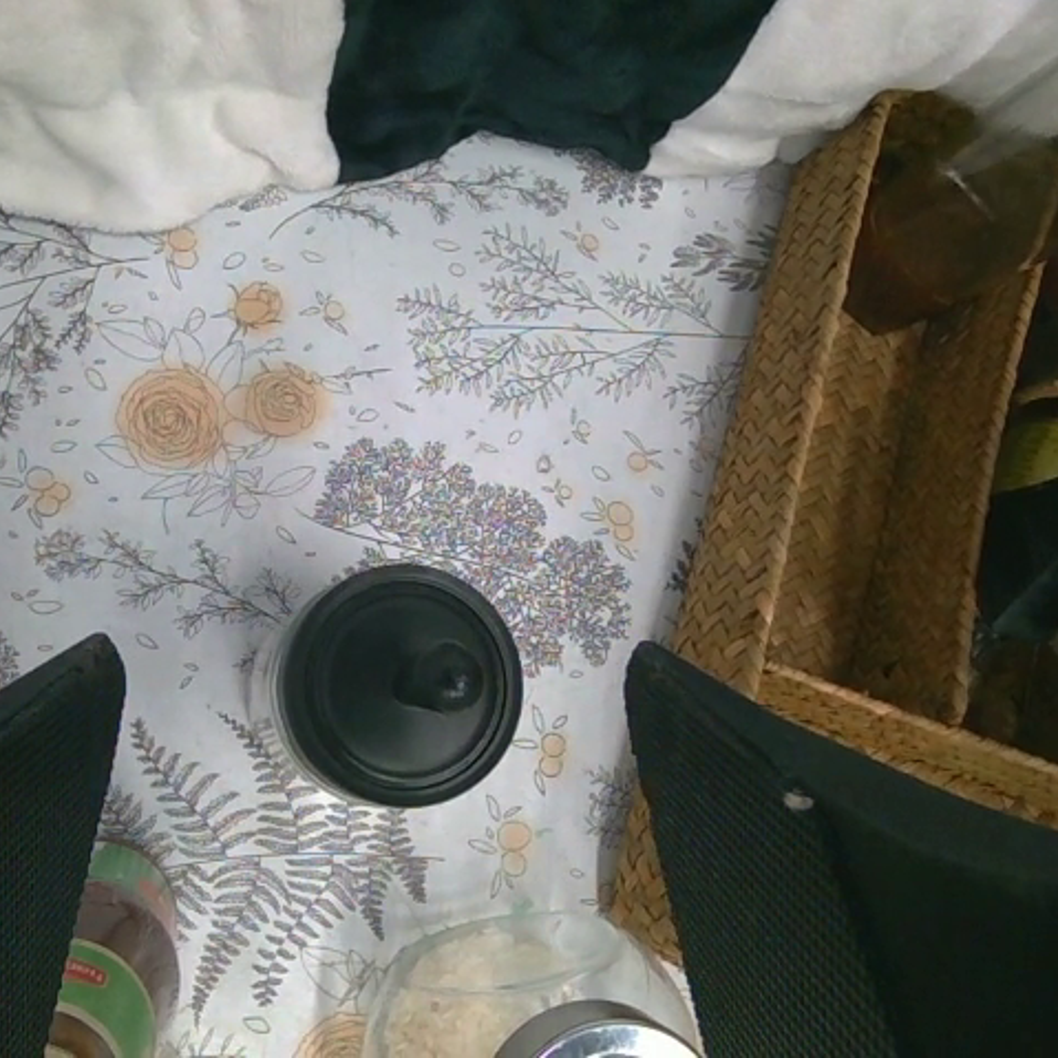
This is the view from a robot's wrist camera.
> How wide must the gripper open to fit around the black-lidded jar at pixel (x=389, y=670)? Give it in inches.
2.5
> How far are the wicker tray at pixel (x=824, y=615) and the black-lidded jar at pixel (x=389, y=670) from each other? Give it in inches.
9.5
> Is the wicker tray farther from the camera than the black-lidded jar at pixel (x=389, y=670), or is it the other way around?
wicker tray
